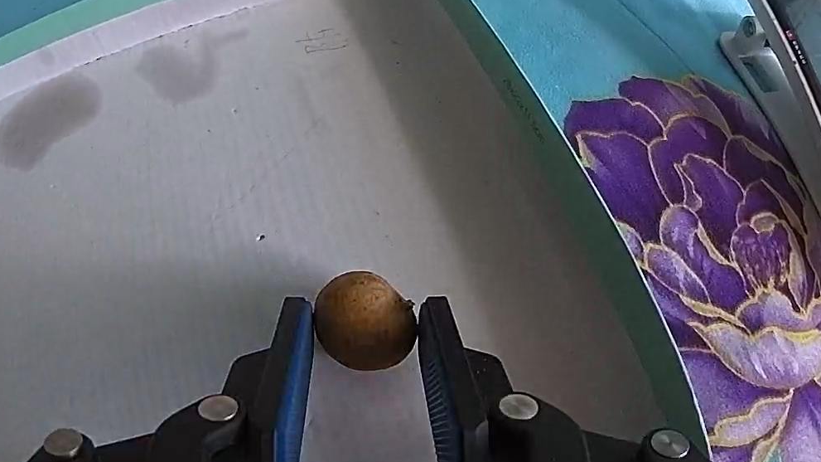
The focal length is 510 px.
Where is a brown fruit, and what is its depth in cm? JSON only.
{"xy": [364, 321], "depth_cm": 11.8}
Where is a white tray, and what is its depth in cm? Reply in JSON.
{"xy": [93, 212], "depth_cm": 16.8}
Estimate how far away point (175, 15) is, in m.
0.211
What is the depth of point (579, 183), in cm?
13.2
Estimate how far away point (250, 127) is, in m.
0.183
